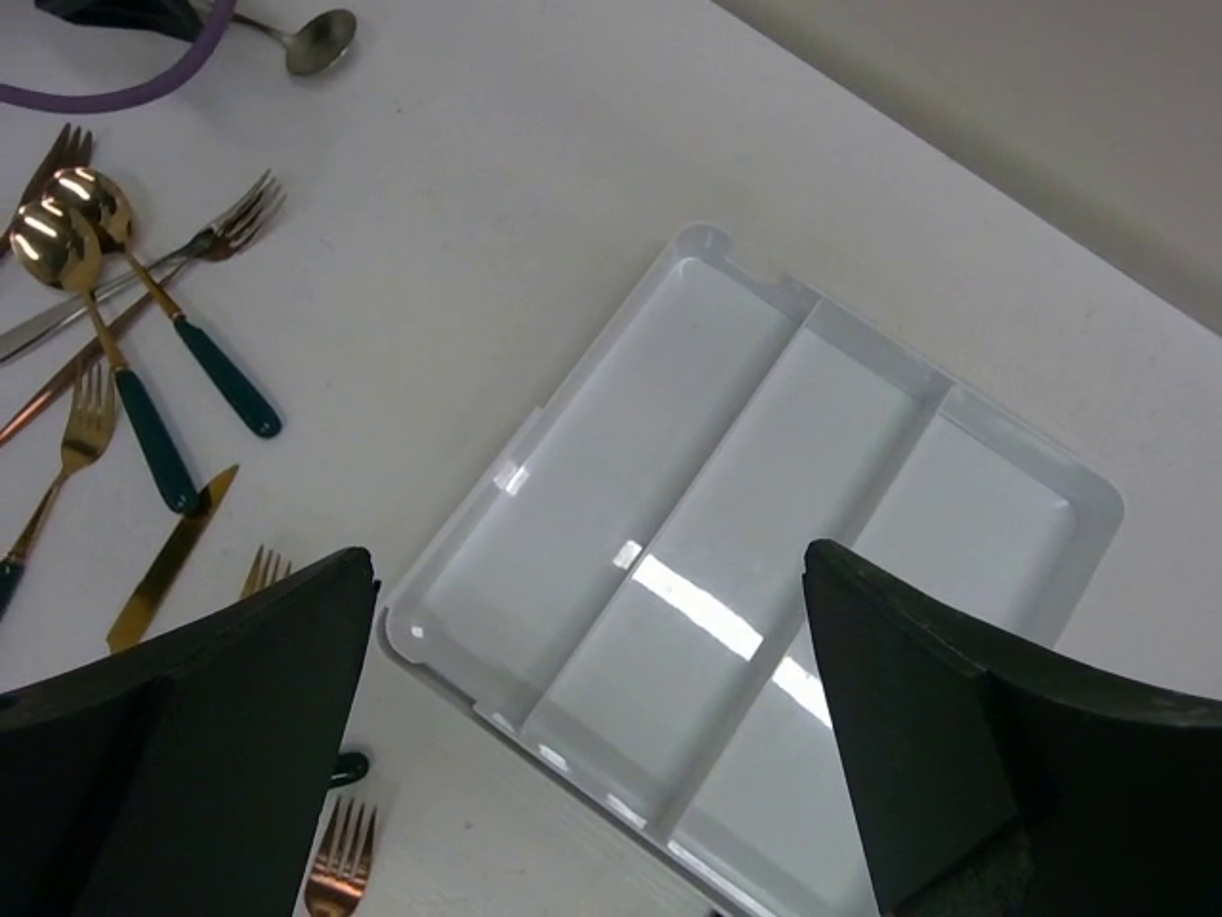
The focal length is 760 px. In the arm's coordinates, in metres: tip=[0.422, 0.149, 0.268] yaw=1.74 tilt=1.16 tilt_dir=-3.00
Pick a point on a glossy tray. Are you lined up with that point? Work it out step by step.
Glossy tray: pixel (608, 593)
Going straight down, the gripper lands at: (582, 635)
Error right in the image ≈ 0.013 m
Error up in the image ≈ 0.020 m
Image right, in the arm's axes = (cos(yaw), sin(yaw)) = (cos(1.74), sin(1.74)) = (-0.168, 0.986)
Image up, in the arm's axes = (-sin(yaw), cos(yaw)) = (-0.986, -0.168)
Move = error right × image right + error up × image up = 0.013 × (-0.168, 0.986) + 0.020 × (-0.986, -0.168) = (-0.022, 0.009) m
Goal = tip + move = (0.422, 0.149) + (-0.022, 0.009) = (0.400, 0.158) m
Distance to move = √((-0.022)² + 0.009²) = 0.024 m
Lined up (within 0.02 m)? 0.024 ≥ 0.02, so no
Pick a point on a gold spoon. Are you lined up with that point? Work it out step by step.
Gold spoon: pixel (58, 247)
Going straight down, the gripper lands at: (582, 635)
Error right in the image ≈ -0.270 m
Error up in the image ≈ 0.195 m
Image right, in the arm's axes = (cos(yaw), sin(yaw)) = (cos(1.74), sin(1.74)) = (-0.168, 0.986)
Image up, in the arm's axes = (-sin(yaw), cos(yaw)) = (-0.986, -0.168)
Move = error right × image right + error up × image up = -0.270 × (-0.168, 0.986) + 0.195 × (-0.986, -0.168) = (-0.147, -0.299) m
Goal = tip + move = (0.422, 0.149) + (-0.147, -0.299) = (0.275, -0.150) m
Distance to move = √((-0.147)² + (-0.299)²) = 0.333 m
Lined up (within 0.02 m)? 0.333 ≥ 0.02, so no
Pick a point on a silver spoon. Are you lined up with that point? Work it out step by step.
Silver spoon: pixel (319, 42)
Going straight down, the gripper lands at: (582, 635)
Error right in the image ≈ -0.155 m
Error up in the image ≈ 0.341 m
Image right, in the arm's axes = (cos(yaw), sin(yaw)) = (cos(1.74), sin(1.74)) = (-0.168, 0.986)
Image up, in the arm's axes = (-sin(yaw), cos(yaw)) = (-0.986, -0.168)
Move = error right × image right + error up × image up = -0.155 × (-0.168, 0.986) + 0.341 × (-0.986, -0.168) = (-0.310, -0.210) m
Goal = tip + move = (0.422, 0.149) + (-0.310, -0.210) = (0.112, -0.061) m
Distance to move = √((-0.310)² + (-0.210)²) = 0.374 m
Lined up (within 0.02 m)? 0.374 ≥ 0.02, so no
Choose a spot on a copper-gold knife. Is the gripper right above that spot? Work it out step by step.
Copper-gold knife: pixel (142, 606)
Going straight down, the gripper lands at: (582, 635)
Error right in the image ≈ -0.219 m
Error up in the image ≈ 0.016 m
Image right, in the arm's axes = (cos(yaw), sin(yaw)) = (cos(1.74), sin(1.74)) = (-0.168, 0.986)
Image up, in the arm's axes = (-sin(yaw), cos(yaw)) = (-0.986, -0.168)
Move = error right × image right + error up × image up = -0.219 × (-0.168, 0.986) + 0.016 × (-0.986, -0.168) = (0.021, -0.219) m
Goal = tip + move = (0.422, 0.149) + (0.021, -0.219) = (0.443, -0.070) m
Distance to move = √(0.021² + (-0.219)²) = 0.220 m
Lined up (within 0.02 m)? 0.220 ≥ 0.02, so no
